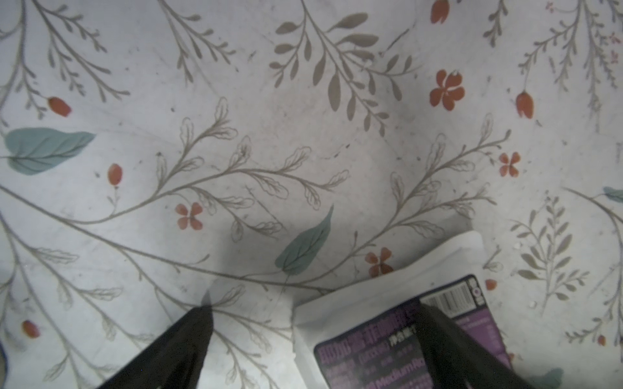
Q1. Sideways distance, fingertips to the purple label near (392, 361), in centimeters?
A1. 3.4 centimeters right, roughly.

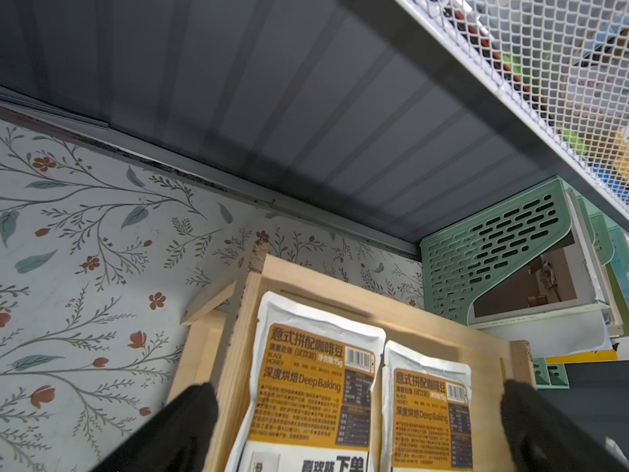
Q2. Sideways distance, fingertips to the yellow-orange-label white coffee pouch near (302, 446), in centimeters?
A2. 2.8 centimeters left, roughly.

